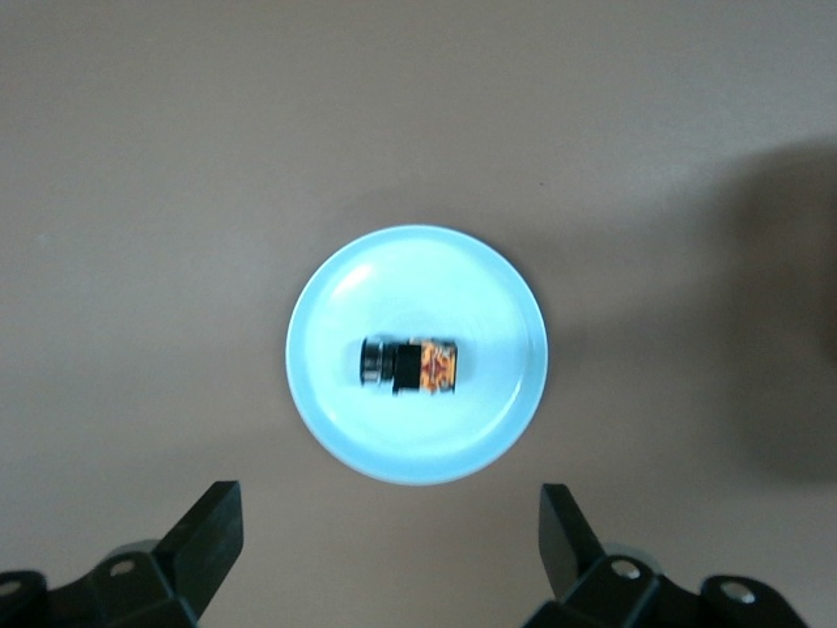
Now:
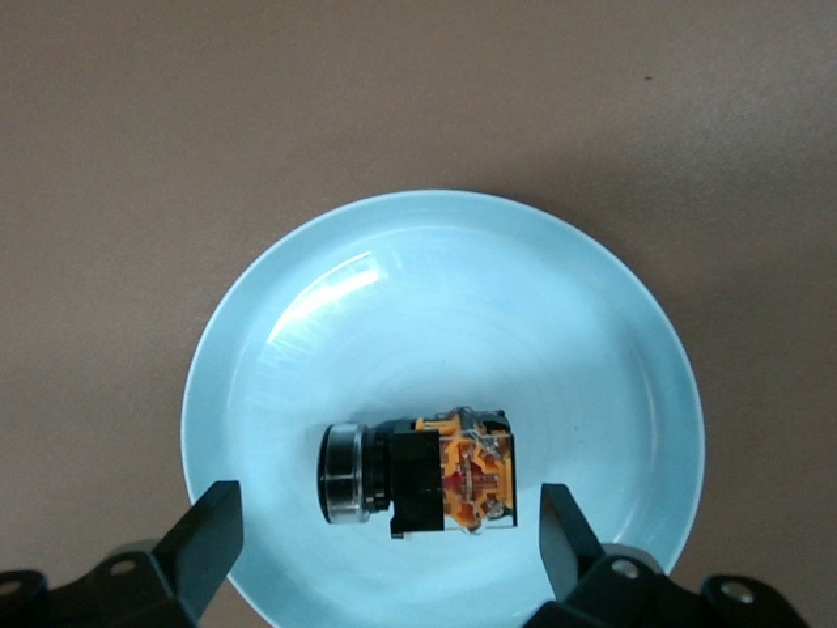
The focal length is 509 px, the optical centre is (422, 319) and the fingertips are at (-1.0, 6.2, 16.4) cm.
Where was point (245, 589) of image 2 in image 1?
[313, 421]
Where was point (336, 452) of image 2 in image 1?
[370, 349]
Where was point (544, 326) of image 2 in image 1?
[477, 298]
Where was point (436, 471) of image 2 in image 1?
[418, 362]
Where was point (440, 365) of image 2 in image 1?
[424, 314]
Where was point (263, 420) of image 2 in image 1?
[330, 334]
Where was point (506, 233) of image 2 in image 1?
[463, 251]
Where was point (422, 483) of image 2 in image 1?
[411, 367]
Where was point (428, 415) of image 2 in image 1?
[415, 339]
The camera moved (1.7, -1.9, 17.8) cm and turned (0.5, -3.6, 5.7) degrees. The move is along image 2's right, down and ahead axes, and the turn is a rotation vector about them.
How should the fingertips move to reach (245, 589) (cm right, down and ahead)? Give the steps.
Same point in image 1: (313, 421)
Lens distortion: small
Corrected for the turn = (313, 421) rotated by (-0.5, 3.6, -5.7) degrees = (357, 433)
Disparity in y = 433 - 589 = -156 px
Pixels from centre = 433 - 319 = 114 px
Depth = (focal length × move down - pixels from centre × move ahead) / disparity = (509 × (-1.9) - 114 × 17.8) / (-156) = (-967.1 - 2029.2) / (-156) = -2996.3 / (-156) = 19.2 cm
Right of the camera ≈ -6.8 cm
Down from the camera ≈ 10.3 cm
From the fingertips = (right, down, depth) - fingertips = (-6.8, 10.3, 19.2) - (-1.0, 6.2, 16.4) = (-5.8, 4.1, 2.8) cm
Would the fingertips close on that exact spot? no
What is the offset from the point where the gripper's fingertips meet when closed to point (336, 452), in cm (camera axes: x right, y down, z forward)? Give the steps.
Same point in image 1: (370, 349)
Lens distortion: small
Corrected for the turn = (370, 349) rotated by (-0.5, 3.6, -5.7) degrees = (406, 357)
Disparity in y = 357 - 452 = -95 px
Pixels from centre = 357 - 319 = 38 px
Depth = (focal length × move down - pixels from centre × move ahead) / disparity = (509 × (-1.9) - 38 × 17.8) / (-95) = (-967.1 - 676.4) / (-95) = -1643.5 / (-95) = 17.3 cm
Right of the camera = (x - centre x) × depth / focal length = (336 - 422) × 17.3 / 509 = -2.9 cm
Down from the camera = (y - centre y) × depth / focal length = (452 - 319) × 17.3 / 509 = 4.5 cm
From the fingertips = (right, down, depth) - fingertips = (-2.9, 4.5, 17.3) - (-1.0, 6.2, 16.4) = (-1.9, -1.7, 0.9) cm
Would the fingertips close on that exact spot? maybe
